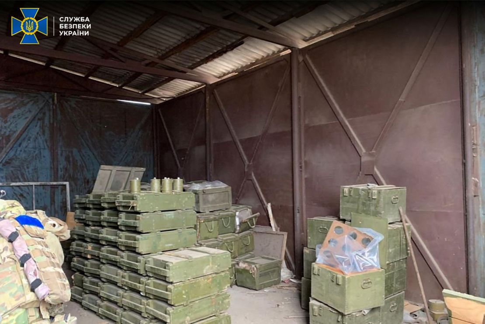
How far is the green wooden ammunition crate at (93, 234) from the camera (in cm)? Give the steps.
Opposite edges: (84, 234), (99, 234)
True span ≈ 26.1 cm
Apparent span = 99 − 84 = 15 px
Focal length ≈ 340 px
Depth = focal length × true span / apparent span = 340 × 26.1 / 15 = 591.6 cm
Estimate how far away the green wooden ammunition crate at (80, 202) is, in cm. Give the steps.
Opposite edges: (84, 194), (84, 209)
True span ≈ 27.2 cm
Apparent span = 209 − 194 = 15 px
Depth = focal length × true span / apparent span = 340 × 27.2 / 15 = 616.5 cm
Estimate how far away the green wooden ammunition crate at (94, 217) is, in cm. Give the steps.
Opposite edges: (93, 209), (93, 226)
True span ≈ 28.4 cm
Apparent span = 226 − 209 = 17 px
Depth = focal length × true span / apparent span = 340 × 28.4 / 17 = 568.0 cm
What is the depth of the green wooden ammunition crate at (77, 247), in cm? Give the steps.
Opposite edges: (69, 248), (84, 248)
True span ≈ 26.0 cm
Apparent span = 84 − 69 = 15 px
Depth = focal length × true span / apparent span = 340 × 26.0 / 15 = 589.3 cm
